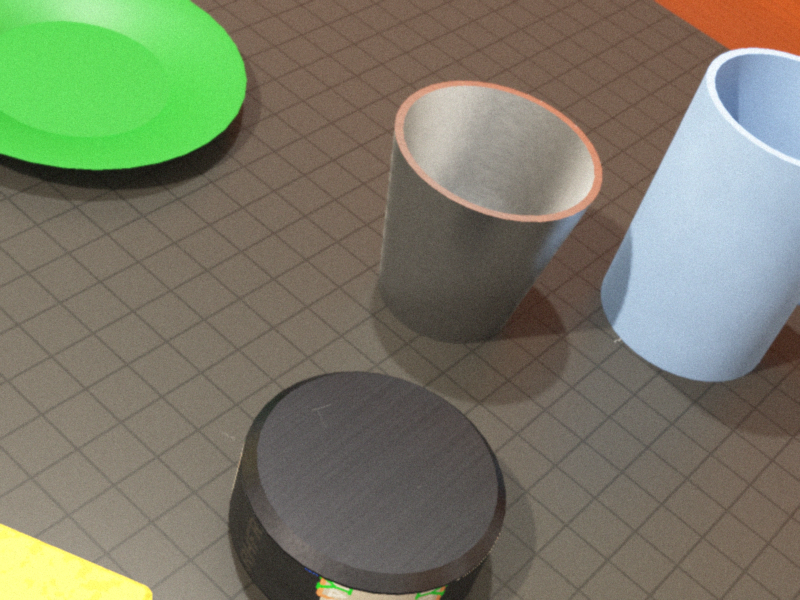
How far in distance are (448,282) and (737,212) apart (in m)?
0.106

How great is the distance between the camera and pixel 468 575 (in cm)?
39.0

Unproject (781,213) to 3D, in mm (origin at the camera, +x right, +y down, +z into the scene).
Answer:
(134, -30, 454)

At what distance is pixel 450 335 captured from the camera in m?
0.492

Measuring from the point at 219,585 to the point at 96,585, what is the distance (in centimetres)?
5.7

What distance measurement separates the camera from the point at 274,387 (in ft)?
1.508

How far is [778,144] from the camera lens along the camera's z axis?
1.688 feet

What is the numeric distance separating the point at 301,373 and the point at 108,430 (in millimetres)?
74

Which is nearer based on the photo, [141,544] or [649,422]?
[141,544]

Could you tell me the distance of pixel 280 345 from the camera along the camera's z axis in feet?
1.557

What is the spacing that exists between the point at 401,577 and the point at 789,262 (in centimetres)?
19.5

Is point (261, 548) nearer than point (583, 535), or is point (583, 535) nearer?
point (261, 548)

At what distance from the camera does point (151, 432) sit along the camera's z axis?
43.3 cm

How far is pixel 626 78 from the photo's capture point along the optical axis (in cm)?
66.1

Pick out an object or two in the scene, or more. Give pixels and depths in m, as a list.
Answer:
- can [364,493]: 0.393 m

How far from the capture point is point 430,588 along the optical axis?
1.245 feet

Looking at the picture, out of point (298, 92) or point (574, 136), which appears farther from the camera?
point (298, 92)

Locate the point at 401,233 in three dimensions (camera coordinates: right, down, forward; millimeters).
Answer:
(1, -24, 468)
